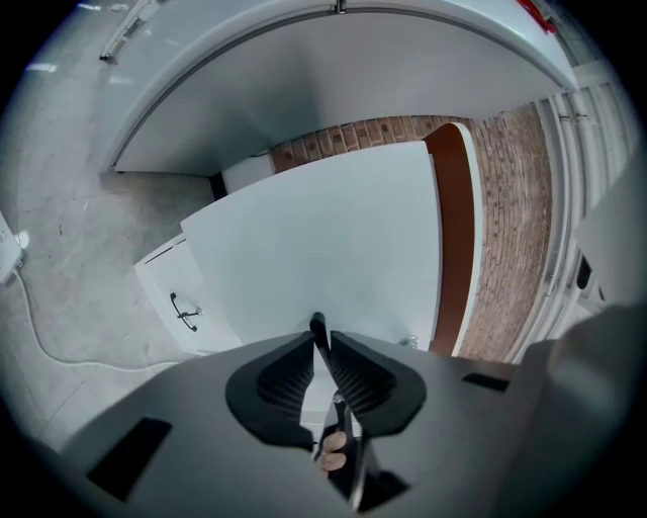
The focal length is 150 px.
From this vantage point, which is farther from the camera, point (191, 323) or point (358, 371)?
point (191, 323)

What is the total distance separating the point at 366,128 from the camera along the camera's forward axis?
1.864 ft

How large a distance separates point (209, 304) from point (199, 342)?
0.643 feet

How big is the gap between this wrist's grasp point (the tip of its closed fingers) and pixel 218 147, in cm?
67.7

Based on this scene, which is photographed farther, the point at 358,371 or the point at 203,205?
the point at 203,205

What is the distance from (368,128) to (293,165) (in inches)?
15.30

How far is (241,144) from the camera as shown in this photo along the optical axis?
47.1 centimetres

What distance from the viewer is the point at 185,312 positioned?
0.921ft

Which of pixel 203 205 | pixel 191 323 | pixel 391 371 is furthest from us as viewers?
pixel 203 205

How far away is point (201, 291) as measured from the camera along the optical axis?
0.25 metres

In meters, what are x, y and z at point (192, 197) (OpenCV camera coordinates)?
(-0.599, -0.270, 0.545)

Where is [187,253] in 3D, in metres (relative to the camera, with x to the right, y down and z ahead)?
(-0.242, -0.006, 0.219)

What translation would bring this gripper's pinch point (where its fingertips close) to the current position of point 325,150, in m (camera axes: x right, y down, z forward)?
(-0.004, -0.542, 0.508)

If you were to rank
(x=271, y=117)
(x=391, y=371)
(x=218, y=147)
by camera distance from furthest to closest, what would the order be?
(x=218, y=147) > (x=271, y=117) > (x=391, y=371)

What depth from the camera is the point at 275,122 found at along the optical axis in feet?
1.35

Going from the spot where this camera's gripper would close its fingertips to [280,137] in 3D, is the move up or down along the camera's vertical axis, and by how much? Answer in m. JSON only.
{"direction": "up", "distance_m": 0.552}

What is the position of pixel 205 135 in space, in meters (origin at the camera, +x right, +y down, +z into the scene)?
(-0.357, -0.369, 0.318)

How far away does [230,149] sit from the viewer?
477 mm

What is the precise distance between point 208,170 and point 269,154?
30.6 cm

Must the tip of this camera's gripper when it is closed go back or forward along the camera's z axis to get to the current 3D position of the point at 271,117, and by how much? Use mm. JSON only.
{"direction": "forward", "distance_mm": 261}

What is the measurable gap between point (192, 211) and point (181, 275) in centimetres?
48.6

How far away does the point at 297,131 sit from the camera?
0.52m

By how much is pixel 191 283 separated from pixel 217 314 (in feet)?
0.26

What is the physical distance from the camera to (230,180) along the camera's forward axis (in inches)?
25.80

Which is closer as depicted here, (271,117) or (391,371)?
(391,371)

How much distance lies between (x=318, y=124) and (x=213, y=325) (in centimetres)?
75.3

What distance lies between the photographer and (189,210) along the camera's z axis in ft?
1.73
